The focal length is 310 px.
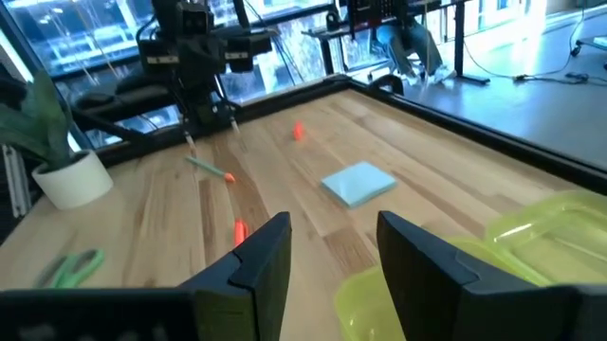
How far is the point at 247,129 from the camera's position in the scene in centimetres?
70.1

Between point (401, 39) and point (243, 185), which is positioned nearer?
point (243, 185)

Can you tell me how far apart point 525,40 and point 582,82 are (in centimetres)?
156.1

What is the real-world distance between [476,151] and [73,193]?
2.158 ft

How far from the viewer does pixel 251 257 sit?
7.0cm

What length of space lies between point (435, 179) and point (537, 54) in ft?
12.762

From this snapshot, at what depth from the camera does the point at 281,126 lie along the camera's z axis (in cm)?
66.8

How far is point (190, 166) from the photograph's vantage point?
0.590m

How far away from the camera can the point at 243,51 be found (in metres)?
0.560

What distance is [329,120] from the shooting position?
2.111 ft

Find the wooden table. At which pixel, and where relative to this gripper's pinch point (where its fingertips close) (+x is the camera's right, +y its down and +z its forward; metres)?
(284, 175), offset (-0.052, -0.011, 0.377)

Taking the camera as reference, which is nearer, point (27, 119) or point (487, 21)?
point (27, 119)

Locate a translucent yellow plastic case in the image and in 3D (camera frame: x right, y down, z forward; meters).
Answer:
(541, 242), at (0.214, 0.067, 0.282)

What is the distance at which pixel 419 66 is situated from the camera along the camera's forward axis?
3.329m

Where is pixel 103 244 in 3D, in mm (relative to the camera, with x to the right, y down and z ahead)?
(-288, 103, 423)

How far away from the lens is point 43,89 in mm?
475

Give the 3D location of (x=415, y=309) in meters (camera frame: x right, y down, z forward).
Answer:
(0.026, 0.035, 0.077)

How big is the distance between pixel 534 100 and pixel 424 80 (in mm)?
1127

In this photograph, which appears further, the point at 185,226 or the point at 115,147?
the point at 115,147
